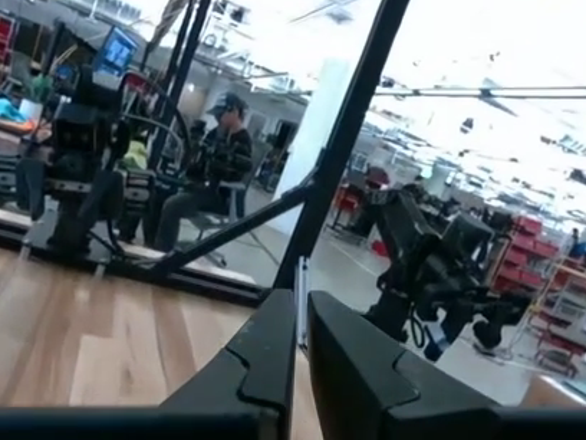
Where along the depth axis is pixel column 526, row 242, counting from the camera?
444.2 cm
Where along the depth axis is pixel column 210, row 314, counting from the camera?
69.3 cm
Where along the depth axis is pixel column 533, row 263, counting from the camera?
438.7 cm
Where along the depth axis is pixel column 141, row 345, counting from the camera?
52.8 cm
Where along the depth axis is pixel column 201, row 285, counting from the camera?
75.5 cm
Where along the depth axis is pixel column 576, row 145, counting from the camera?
464.2 cm
